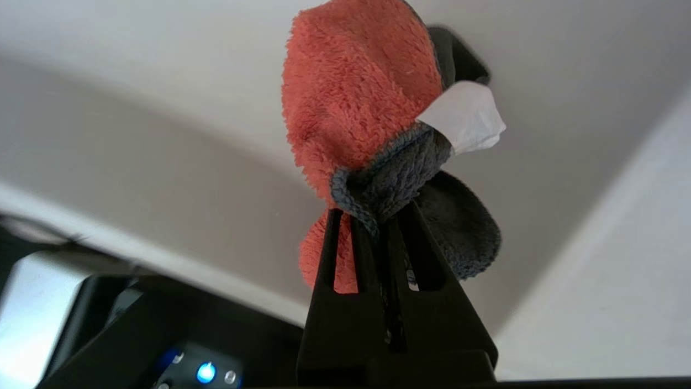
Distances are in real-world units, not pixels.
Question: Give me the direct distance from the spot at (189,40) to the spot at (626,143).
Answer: About 30.2 centimetres.

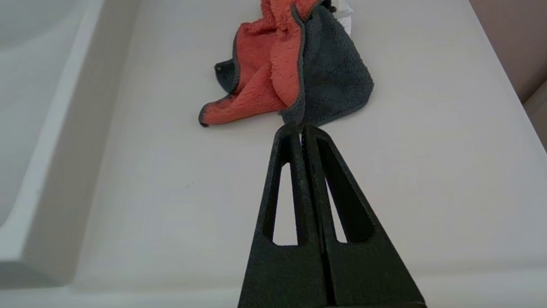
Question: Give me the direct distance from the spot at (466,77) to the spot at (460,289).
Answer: About 20.0 centimetres.

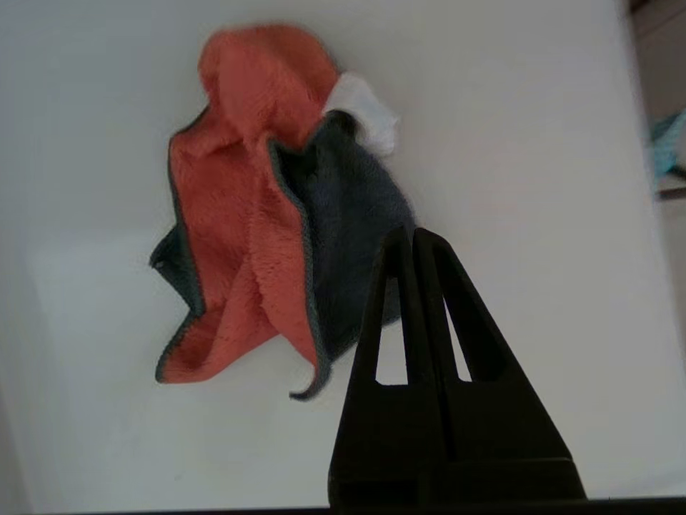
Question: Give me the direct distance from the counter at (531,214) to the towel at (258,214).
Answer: About 14.9 centimetres.

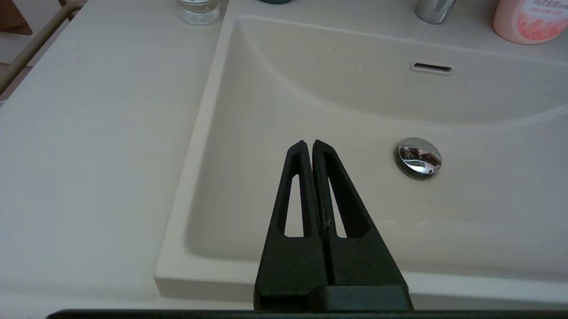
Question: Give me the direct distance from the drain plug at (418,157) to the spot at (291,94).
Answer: About 22.0 centimetres.

